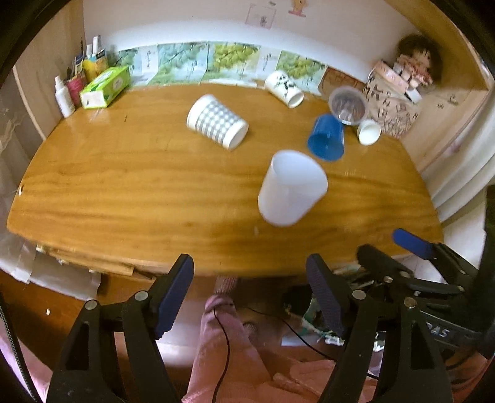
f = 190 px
1. Does the plain white cup have a width above 5 cm? Reply YES or NO.
YES
2. The plain white cup stays put; to reach it, must the white patterned mug move farther from the camera or closer to it?
Closer
3. Going by the photo, to move the green box at (105, 87) to where the white patterned mug is, would you go right or left?
Right
4. Look at the plain white cup: is the green box at (105, 87) to its left or its right in the photo?
Left
5. So to get the green box at (105, 87) to the plain white cup, are we moving it closer to the camera or farther from the camera?
Closer
6. Which side of the patterned box at (393, 108) is the green box at (105, 87) on in the image, left or right?
Left
